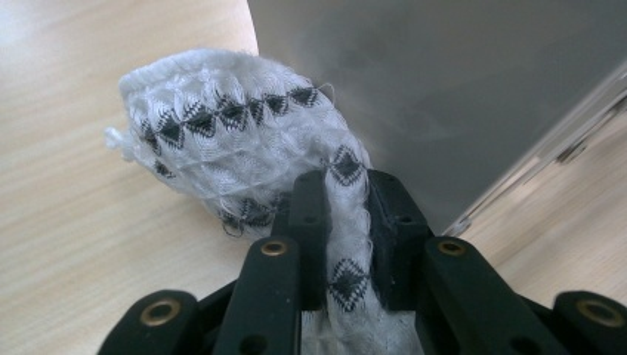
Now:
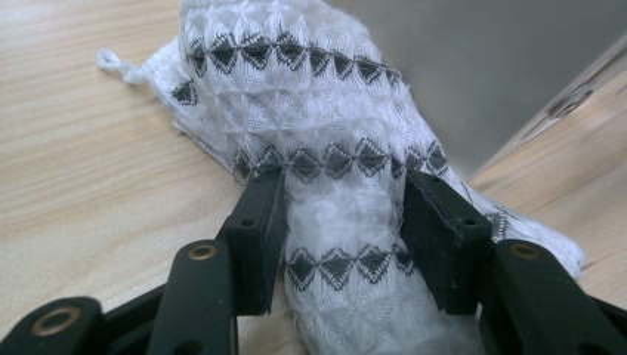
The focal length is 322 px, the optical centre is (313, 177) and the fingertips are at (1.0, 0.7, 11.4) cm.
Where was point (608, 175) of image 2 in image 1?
[531, 245]
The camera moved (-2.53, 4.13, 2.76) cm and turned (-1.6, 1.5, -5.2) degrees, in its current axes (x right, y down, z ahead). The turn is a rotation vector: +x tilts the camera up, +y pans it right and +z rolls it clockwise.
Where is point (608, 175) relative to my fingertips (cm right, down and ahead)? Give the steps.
Same point in image 1: (531, 245)
Lens distortion: small
Corrected for the turn = (531, 245) rotated by (1.6, -1.5, 5.2) degrees = (511, 253)
Parallax in x = 511 - 608 = -97 px
Pixels from centre = 511 - 313 = 198 px
Depth = (focal length * move right - pixels from centre * move ahead) / parallax = (322 * (-2.53) - 198 * 2.76) / (-97) = (-814.66 - 546.48) / (-97) = -1361.14 / (-97) = 14.0 cm
Right of the camera ~ 13.0 cm
Down from the camera ~ -0.1 cm
From the fingertips = (right, down, depth) - fingertips = (13.0, -0.1, 14.0) - (1.0, 0.7, 11.4) = (12.0, -0.8, 2.6) cm
Between the fingers? no
